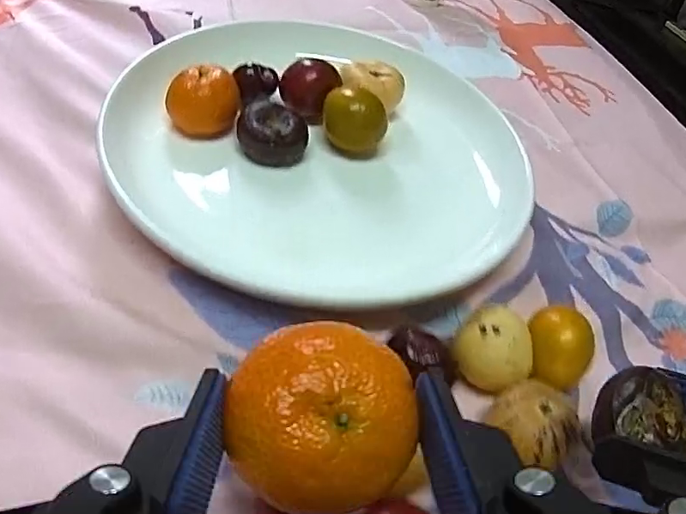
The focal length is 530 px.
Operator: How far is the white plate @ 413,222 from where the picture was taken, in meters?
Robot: Roughly 0.293 m.
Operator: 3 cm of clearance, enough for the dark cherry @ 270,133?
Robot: No.
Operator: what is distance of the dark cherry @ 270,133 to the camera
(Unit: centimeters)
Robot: Roughly 29.2 cm.
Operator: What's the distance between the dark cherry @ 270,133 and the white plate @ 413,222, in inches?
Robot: Roughly 3.7 in.
